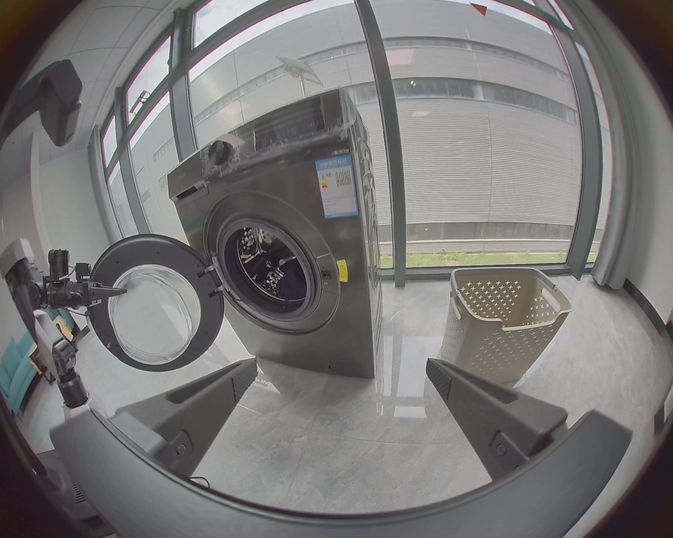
How do point x=262, y=405 and point x=290, y=372 compare, which is closer to the camera?
Point x=262, y=405.
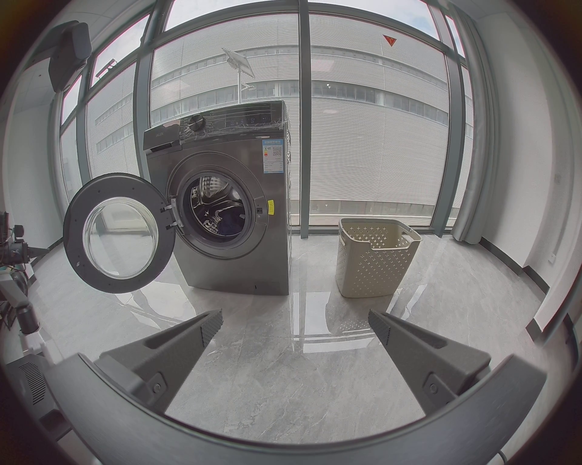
How do point x=288, y=359 and point x=431, y=197 compare, which is closer to the camera?
Point x=288, y=359.
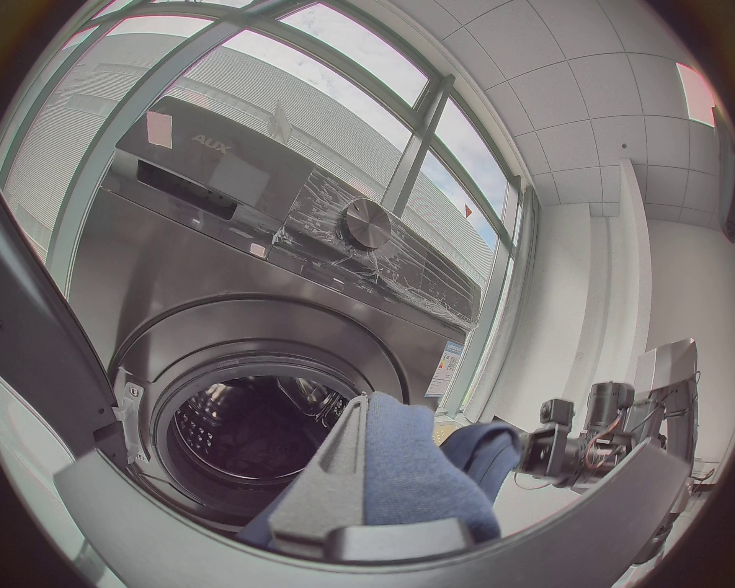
How do point x=498, y=383 and point x=347, y=177 compare, which is closer to the camera?
Point x=347, y=177.
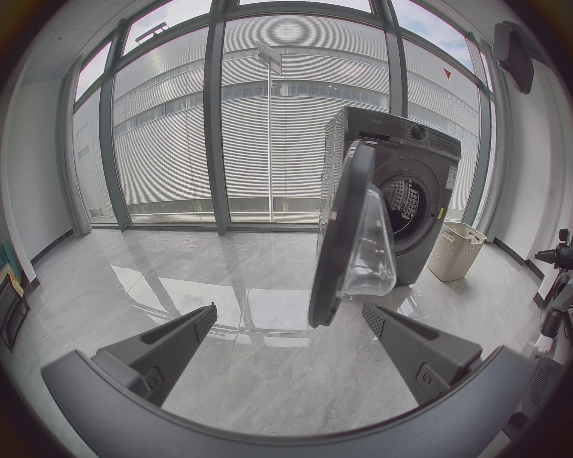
How do point x=355, y=272 and point x=190, y=193 compare, which is closer to the camera?
Point x=355, y=272.
